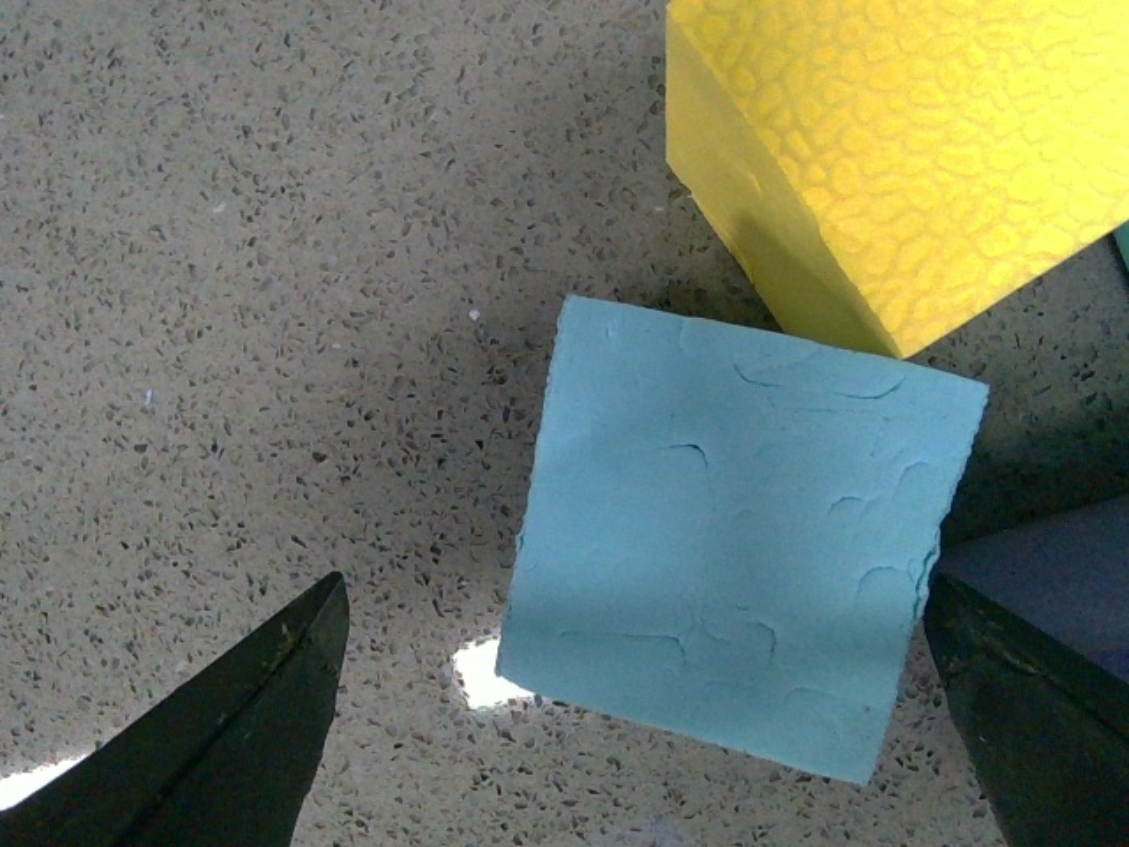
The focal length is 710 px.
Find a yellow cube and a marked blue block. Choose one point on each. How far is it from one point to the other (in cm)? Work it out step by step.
Yellow cube: at (895, 159), depth ≈ 8.7 cm
Marked blue block: at (743, 486), depth ≈ 9.8 cm
Gap in the image plane ≈ 4.5 cm
Depth gap = 9.8 - 8.7 = 1.1 cm
Total distance = √(gap in the image plane² + depth gap²) = √(4.5² + 1.1²) = 4.6 cm
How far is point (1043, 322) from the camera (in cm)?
14.4
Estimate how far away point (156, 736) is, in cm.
6.6
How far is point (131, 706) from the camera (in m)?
0.178
